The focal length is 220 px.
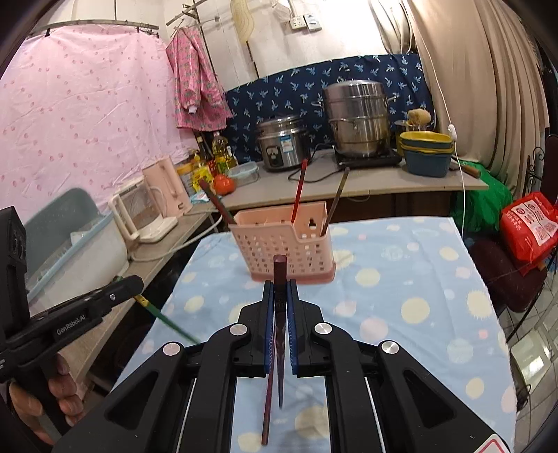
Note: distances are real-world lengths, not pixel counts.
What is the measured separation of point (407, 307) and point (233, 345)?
34.9 cm

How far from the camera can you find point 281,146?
3.099ft

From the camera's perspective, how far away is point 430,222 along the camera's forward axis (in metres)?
0.481

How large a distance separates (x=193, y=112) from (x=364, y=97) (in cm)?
87.6

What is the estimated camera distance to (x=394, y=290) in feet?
1.152

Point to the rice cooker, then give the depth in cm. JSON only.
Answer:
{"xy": [281, 143], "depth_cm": 93.8}

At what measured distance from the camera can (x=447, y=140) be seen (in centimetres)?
53.5

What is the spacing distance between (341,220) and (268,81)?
88.8 cm

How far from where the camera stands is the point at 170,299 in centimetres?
49.9

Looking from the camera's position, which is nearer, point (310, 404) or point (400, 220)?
point (310, 404)

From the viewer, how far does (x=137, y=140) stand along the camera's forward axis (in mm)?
816

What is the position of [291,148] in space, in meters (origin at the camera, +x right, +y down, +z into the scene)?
(0.048, -0.401, 0.956)

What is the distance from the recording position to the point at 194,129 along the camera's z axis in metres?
1.089

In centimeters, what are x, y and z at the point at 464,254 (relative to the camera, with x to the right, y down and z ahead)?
(41.1, 4.5, 35.3)

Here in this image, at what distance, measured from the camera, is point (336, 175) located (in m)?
0.828

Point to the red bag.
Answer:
(528, 227)

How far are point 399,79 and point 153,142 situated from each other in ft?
4.445

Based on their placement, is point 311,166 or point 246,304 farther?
point 311,166

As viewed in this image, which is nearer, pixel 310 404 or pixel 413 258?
pixel 310 404
